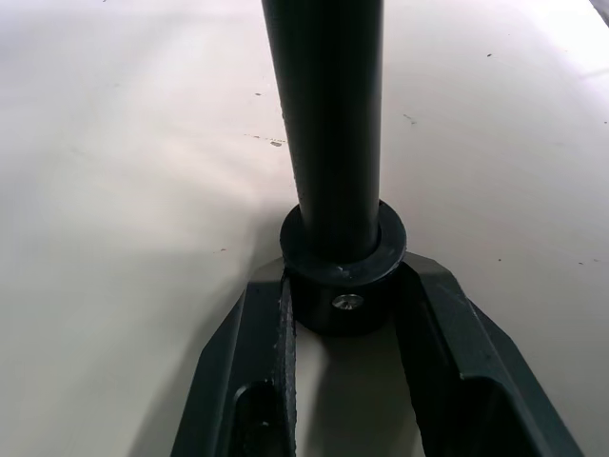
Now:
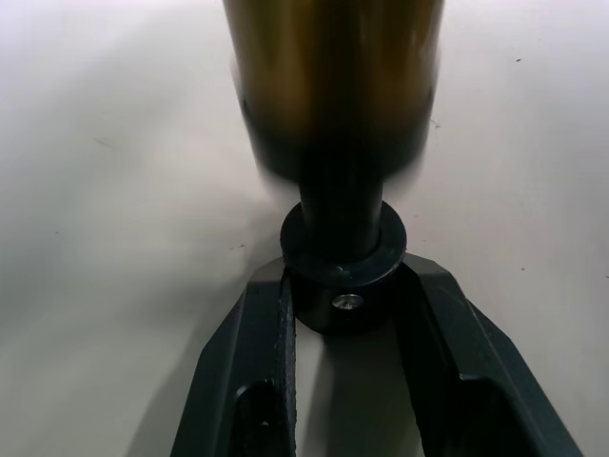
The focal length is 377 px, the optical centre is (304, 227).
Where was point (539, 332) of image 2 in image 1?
[533, 329]
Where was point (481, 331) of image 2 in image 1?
on the gripper
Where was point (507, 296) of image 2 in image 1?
[502, 294]
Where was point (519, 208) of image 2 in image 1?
[511, 205]
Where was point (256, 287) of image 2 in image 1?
on the gripper
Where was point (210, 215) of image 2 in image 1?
[205, 216]
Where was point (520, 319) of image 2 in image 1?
[514, 316]
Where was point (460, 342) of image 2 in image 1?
on the gripper
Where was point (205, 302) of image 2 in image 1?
[201, 304]
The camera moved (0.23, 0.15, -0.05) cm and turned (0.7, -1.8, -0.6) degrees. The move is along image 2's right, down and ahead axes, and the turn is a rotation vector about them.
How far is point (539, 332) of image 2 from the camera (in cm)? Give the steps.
Match in image 1: (533, 329)
Lens distortion: small
With the camera's turn undone = (533, 329) rotated by (-0.7, 1.8, 0.6) degrees = (549, 339)
Disparity in x = 549 - 539 = 10 px
Pixels from centre = 549 - 304 = 245 px
Depth = (focal length * move right - pixels from centre * move ahead) / disparity = (377 * 0.23 - 245 * (-0.05)) / 10 = (86.71 - (-12.25)) / 10 = 98.96 / 10 = 9.9 cm
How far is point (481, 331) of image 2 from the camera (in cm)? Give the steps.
Match in image 1: it moves with the camera, so can't triangulate
Estimated depth ~ 6.4 cm
